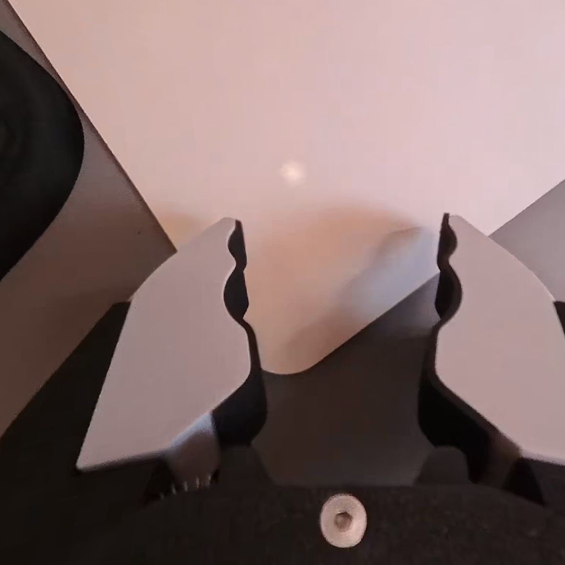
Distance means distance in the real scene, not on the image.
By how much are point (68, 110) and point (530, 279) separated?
0.187 metres

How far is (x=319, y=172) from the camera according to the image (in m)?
0.158

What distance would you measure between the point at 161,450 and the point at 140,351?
0.023 m

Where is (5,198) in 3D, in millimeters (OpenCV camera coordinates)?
(-102, -34, 167)

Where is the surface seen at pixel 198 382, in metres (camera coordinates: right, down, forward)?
(-0.014, 0.017, 0.077)

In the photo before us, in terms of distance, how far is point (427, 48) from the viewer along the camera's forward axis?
14.9 cm

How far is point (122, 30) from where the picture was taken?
178mm

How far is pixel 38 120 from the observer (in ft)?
0.550

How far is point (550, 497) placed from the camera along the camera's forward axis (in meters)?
0.053

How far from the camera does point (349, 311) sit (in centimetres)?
15.4

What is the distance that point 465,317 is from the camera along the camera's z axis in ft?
0.266

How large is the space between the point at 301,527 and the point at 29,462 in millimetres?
44

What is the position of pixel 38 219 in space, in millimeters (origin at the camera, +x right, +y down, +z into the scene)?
(-95, -27, 175)

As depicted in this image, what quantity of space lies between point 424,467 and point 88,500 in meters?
0.048

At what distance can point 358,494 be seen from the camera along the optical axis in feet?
0.178

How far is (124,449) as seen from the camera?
0.226ft
